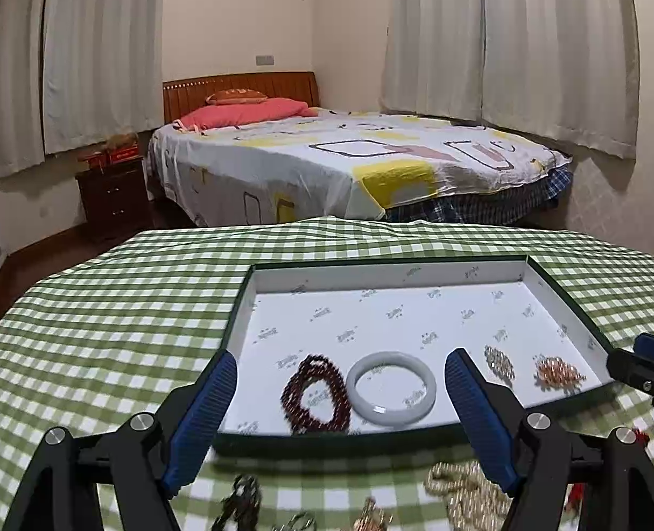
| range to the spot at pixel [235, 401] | 0.235 meters. |
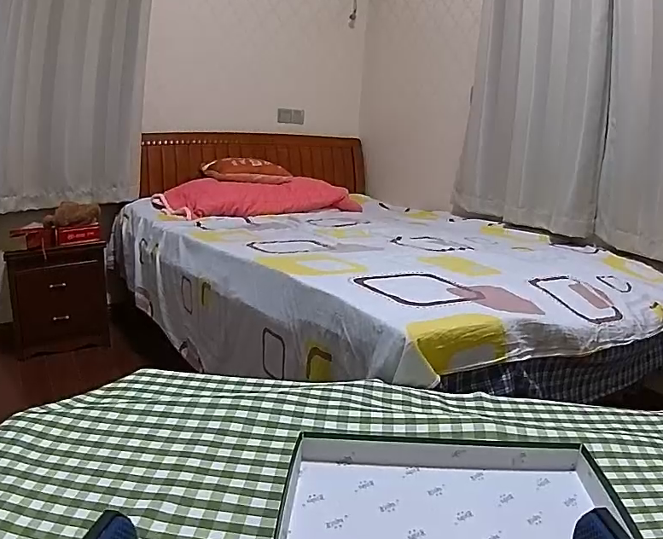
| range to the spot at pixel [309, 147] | 3.096 meters. |
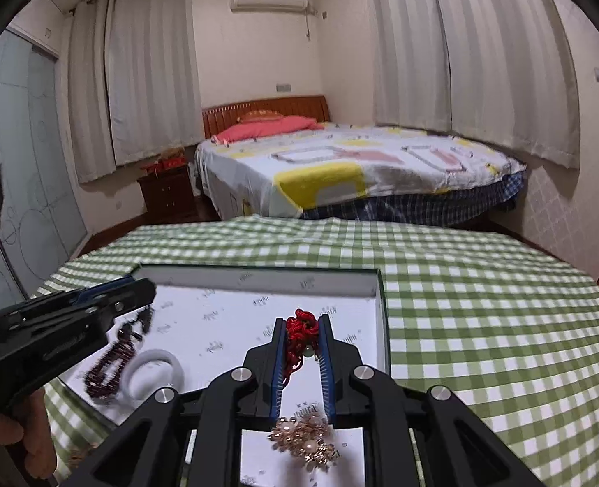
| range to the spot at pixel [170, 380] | 0.185 meters. |
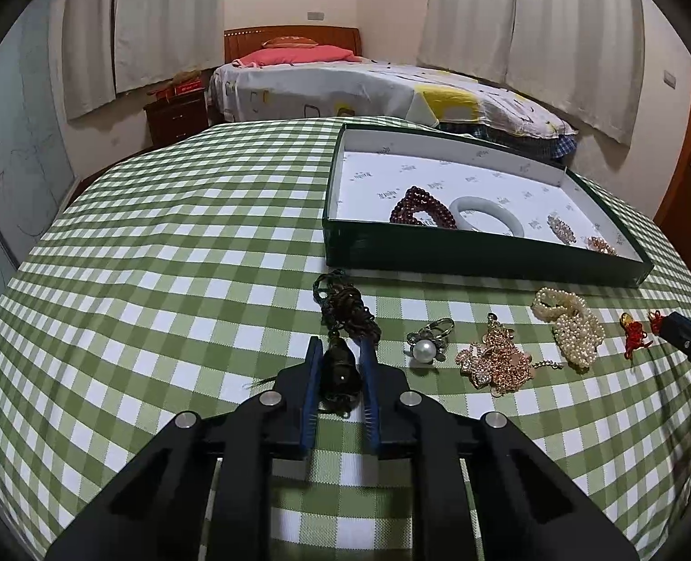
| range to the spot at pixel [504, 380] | 0.118 meters. |
